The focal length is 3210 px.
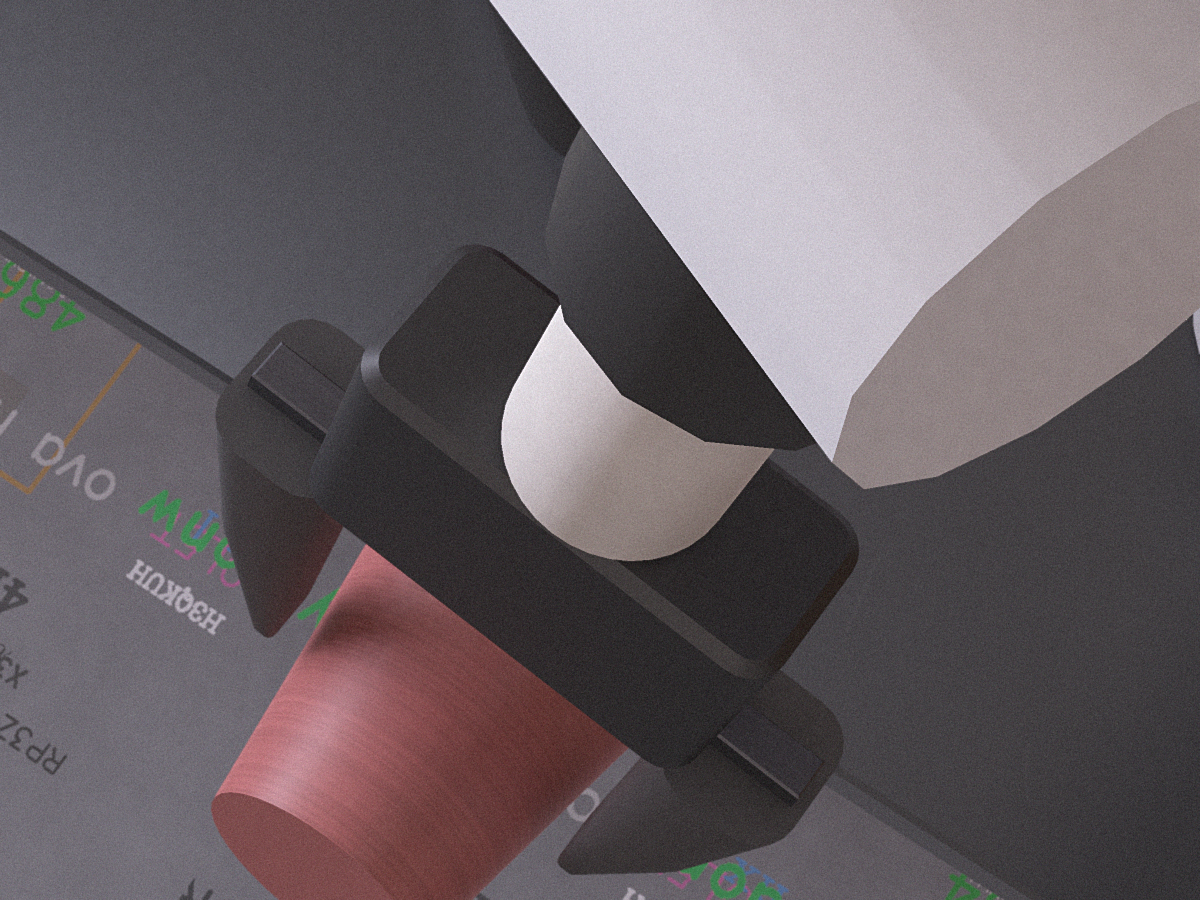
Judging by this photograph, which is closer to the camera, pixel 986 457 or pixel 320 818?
pixel 320 818

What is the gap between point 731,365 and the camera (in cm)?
46.2

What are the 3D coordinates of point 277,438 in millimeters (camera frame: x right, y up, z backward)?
(-63, 2, -623)

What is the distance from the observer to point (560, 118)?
0.917 m

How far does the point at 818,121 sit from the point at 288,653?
46.26 inches

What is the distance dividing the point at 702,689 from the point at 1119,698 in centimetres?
32.9

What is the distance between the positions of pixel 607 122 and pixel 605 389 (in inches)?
3.47

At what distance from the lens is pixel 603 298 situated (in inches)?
18.56

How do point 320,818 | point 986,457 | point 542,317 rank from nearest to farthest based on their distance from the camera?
1. point 542,317
2. point 320,818
3. point 986,457

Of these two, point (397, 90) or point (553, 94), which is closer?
point (553, 94)

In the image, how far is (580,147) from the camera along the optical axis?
479 millimetres

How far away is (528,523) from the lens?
56.3cm

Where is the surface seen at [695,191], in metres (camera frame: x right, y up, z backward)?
(0.012, 0.033, -0.412)

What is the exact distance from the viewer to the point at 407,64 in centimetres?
96.4

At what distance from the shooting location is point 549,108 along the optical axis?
91.5cm

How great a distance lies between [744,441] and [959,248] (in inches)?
4.06

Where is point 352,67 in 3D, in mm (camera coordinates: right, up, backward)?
(-75, 115, -967)

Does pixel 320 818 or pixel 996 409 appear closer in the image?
pixel 996 409

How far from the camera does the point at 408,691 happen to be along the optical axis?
68.7 cm

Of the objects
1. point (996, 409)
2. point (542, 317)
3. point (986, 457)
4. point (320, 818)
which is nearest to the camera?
point (996, 409)

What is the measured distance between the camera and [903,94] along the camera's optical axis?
39.0cm

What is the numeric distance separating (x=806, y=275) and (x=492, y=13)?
1.637ft

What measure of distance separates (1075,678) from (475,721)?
246 millimetres
